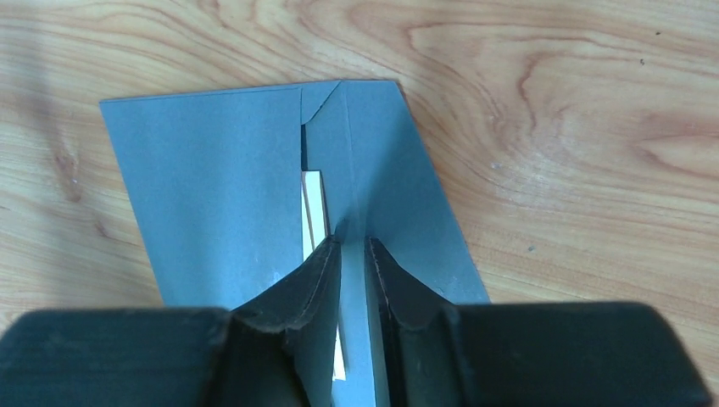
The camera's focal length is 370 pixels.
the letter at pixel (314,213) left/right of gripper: left
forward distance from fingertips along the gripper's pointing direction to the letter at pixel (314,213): 1 cm
